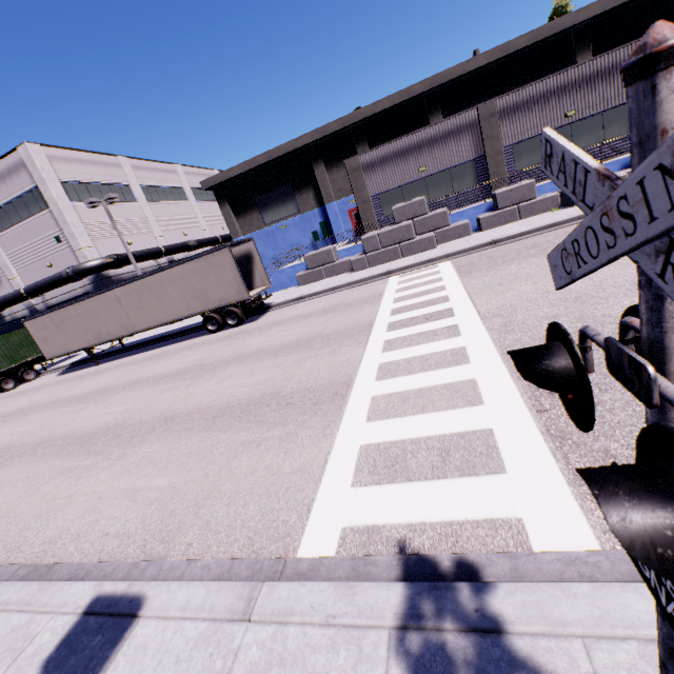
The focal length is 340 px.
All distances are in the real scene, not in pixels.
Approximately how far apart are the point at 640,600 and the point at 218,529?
4275mm

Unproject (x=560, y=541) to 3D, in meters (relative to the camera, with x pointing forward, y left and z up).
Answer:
(2.95, -1.96, -1.79)

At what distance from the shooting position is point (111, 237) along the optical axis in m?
28.2

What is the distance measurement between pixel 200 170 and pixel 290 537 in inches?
1894

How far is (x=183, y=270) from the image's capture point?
664 inches

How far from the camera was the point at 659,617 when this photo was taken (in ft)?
3.98

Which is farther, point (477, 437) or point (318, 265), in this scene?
point (318, 265)

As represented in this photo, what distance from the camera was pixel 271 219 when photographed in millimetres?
32438

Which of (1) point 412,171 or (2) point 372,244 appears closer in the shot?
(2) point 372,244

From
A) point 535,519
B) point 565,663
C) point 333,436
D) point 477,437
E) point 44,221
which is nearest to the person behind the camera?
point 565,663

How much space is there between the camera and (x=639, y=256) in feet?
2.56

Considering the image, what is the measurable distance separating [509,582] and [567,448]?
1.96 meters

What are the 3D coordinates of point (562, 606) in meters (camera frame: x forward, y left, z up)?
(2.29, -1.54, -1.83)

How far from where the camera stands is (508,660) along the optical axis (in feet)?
7.05

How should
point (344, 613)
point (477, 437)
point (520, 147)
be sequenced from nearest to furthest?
point (344, 613) → point (477, 437) → point (520, 147)

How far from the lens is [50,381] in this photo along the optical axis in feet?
69.5

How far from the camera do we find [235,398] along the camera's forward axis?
8508 mm

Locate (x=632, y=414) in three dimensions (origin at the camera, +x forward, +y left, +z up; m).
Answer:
(3.99, -3.50, -0.92)

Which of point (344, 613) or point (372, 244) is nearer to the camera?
point (344, 613)

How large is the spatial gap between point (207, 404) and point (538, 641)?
801 cm

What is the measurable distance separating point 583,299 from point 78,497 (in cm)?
1101

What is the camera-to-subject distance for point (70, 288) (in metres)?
27.5

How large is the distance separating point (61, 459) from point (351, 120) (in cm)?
2871
